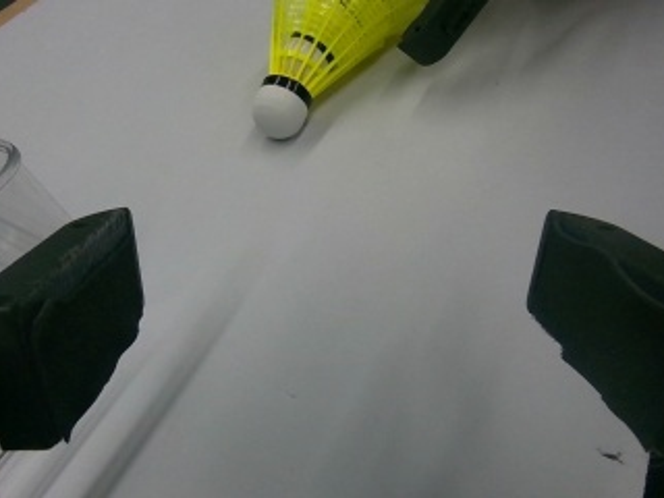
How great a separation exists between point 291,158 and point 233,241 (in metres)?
0.055

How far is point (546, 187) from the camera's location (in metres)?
0.192

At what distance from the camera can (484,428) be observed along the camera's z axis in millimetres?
140

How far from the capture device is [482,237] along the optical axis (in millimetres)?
182

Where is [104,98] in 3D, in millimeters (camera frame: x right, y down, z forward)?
(-150, -100, 288)

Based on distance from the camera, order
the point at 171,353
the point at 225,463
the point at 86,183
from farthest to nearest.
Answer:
the point at 86,183, the point at 171,353, the point at 225,463

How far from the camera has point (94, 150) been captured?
0.256m

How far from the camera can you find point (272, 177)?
220mm

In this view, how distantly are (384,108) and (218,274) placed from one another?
0.123 metres

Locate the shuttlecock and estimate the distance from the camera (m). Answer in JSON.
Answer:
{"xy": [312, 52], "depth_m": 0.228}

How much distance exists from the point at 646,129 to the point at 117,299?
223 millimetres

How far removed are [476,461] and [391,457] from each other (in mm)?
25

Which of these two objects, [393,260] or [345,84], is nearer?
[393,260]

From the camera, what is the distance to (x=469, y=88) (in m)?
0.237

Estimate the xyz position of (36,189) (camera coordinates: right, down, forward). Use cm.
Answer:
(-9.4, -1.9, 13.7)

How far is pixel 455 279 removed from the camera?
17.2 centimetres

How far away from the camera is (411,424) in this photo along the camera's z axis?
144mm

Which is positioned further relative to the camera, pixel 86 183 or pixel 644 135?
pixel 86 183
